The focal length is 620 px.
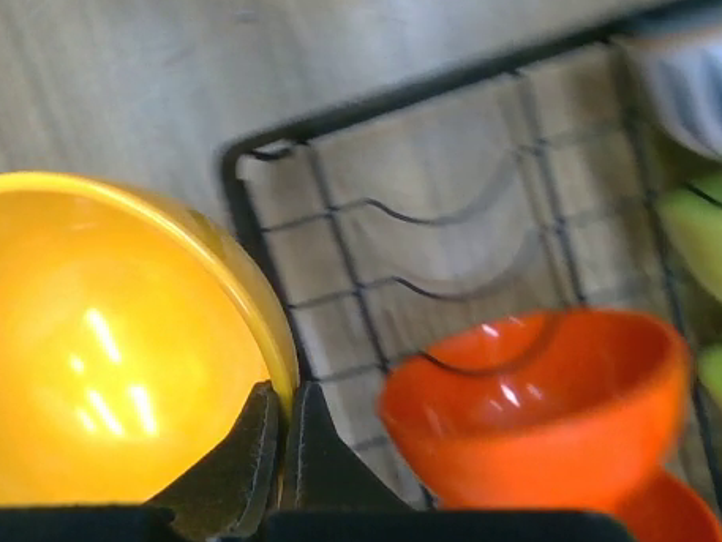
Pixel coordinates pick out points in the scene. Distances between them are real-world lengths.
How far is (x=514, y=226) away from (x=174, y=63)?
170mm

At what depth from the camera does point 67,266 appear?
0.168 metres

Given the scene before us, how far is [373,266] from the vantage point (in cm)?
29.2

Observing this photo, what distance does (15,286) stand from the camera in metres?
0.164

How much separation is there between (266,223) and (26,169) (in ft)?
0.388

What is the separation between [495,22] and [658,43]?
0.088 metres

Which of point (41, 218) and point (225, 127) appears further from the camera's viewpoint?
point (225, 127)

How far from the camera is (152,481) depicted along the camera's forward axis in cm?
17.5

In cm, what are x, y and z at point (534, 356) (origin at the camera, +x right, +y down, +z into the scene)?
(7.5, 3.7, 27.4)

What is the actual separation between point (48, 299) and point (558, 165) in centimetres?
21.8

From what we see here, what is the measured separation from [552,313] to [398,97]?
0.380 ft

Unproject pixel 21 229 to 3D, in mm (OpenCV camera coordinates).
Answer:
(-86, -11, 152)

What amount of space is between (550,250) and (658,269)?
0.163ft

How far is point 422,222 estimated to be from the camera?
0.949 feet

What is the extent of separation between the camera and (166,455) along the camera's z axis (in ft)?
0.583

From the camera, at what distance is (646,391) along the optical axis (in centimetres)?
18.8

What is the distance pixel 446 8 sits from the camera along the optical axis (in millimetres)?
277

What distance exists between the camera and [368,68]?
28.1 centimetres

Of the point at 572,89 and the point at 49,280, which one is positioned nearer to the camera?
the point at 49,280

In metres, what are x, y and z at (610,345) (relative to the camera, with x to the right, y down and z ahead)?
(0.098, 0.029, 0.249)
